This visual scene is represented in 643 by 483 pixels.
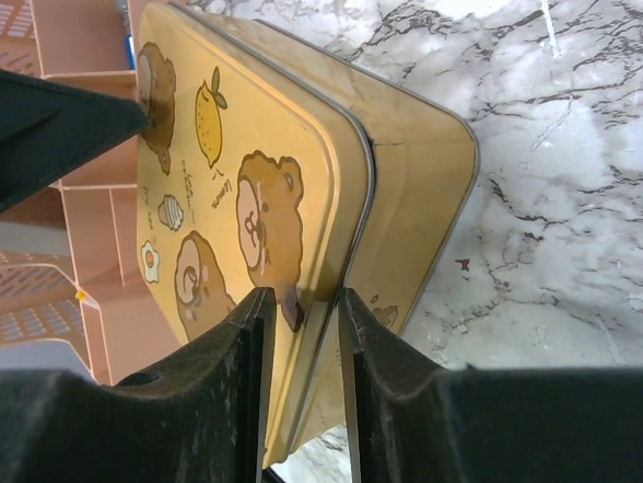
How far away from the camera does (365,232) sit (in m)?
0.137

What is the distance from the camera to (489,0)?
150mm

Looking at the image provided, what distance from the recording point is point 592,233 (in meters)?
0.138

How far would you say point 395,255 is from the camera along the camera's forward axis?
6.23 inches

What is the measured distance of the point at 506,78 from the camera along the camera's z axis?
15.1cm

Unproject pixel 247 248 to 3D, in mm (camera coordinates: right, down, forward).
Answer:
(-29, 3, 168)

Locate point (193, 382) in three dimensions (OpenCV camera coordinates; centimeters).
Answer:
(-2.1, 2.3, 7.1)

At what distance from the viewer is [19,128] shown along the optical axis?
0.583 ft

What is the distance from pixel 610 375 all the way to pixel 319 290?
0.358 ft

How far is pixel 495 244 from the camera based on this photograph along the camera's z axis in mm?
164

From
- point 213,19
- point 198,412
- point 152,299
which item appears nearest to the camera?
point 198,412

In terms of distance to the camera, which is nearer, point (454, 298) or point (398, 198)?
point (398, 198)

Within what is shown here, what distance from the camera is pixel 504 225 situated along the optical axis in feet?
0.526

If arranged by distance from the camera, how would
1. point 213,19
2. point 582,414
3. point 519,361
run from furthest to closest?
point 213,19 → point 519,361 → point 582,414

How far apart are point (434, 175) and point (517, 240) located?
42mm

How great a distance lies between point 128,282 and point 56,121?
0.581 ft

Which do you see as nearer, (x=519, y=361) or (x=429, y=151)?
(x=429, y=151)

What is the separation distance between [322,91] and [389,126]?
2.6 centimetres

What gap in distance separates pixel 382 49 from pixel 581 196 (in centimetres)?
10.4

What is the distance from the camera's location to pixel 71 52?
0.321 metres

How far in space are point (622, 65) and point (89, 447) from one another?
0.157 metres

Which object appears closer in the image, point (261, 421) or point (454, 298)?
point (261, 421)

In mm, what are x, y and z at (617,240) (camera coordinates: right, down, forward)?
(93, 0, 133)
